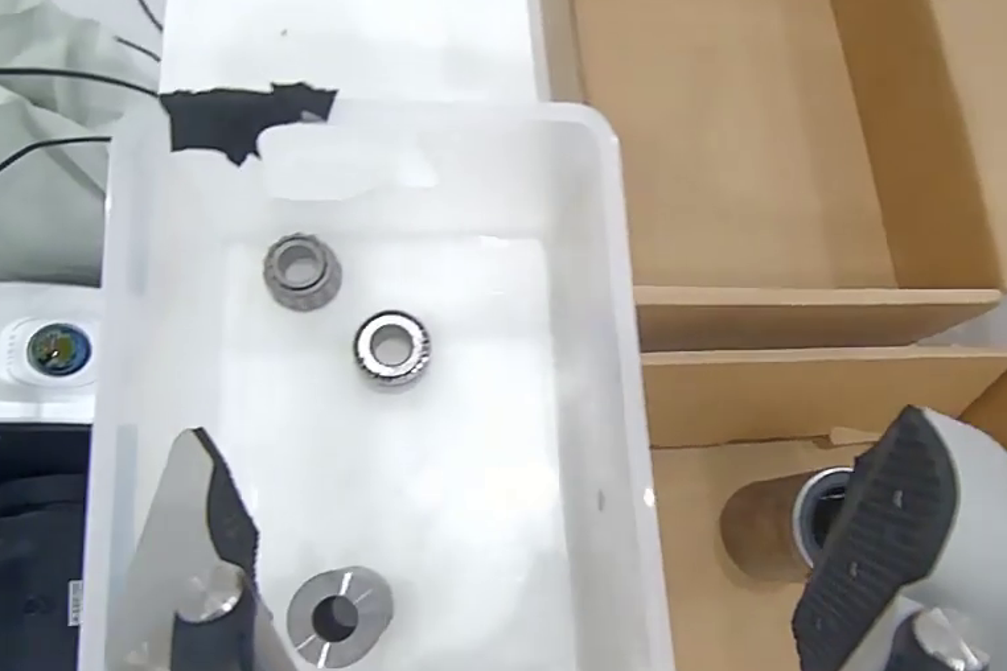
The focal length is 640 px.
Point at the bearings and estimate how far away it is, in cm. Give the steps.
Position in the image: (304, 270)
Edge pixels: (276, 242), (325, 303)
Size in pixels = sqrt((325 - 276)^2 + (303 - 242)^2) = 78 px
Physical size: about 3.9 cm
Depth = focal length * physical size / size in pixels = 640 * 3.9 / 78 = 32.0 cm
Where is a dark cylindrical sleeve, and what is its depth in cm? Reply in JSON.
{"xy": [768, 527], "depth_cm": 28.3}
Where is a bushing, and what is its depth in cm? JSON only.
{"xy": [341, 617], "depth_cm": 25.8}
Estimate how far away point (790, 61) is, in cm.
39.4
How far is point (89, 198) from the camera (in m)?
0.56
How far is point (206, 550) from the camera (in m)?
0.09
